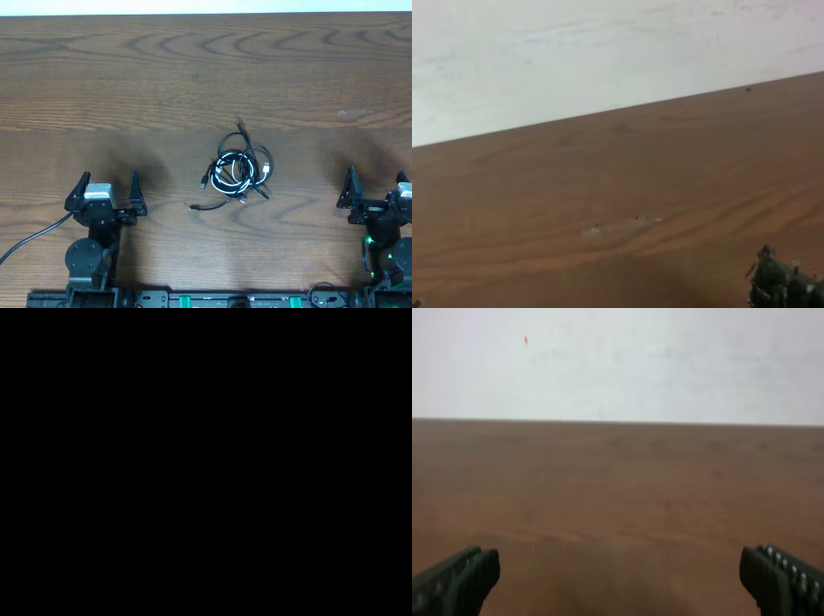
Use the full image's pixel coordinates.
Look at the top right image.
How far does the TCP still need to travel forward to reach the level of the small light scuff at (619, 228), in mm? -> 228 millimeters or so.
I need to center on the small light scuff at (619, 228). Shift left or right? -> Right for the small light scuff at (619, 228).
